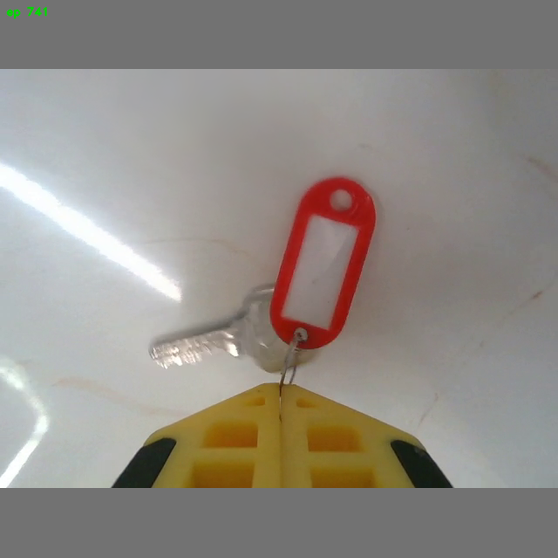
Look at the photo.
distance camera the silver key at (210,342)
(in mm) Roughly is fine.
around 113 mm
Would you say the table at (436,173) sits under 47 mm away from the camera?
no
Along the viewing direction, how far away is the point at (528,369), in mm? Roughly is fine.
around 123 mm
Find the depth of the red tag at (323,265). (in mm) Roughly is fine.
around 102 mm
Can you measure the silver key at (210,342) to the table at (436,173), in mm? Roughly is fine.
around 86 mm
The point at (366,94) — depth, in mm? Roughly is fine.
around 89 mm
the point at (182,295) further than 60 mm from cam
yes
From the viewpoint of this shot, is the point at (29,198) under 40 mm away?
no
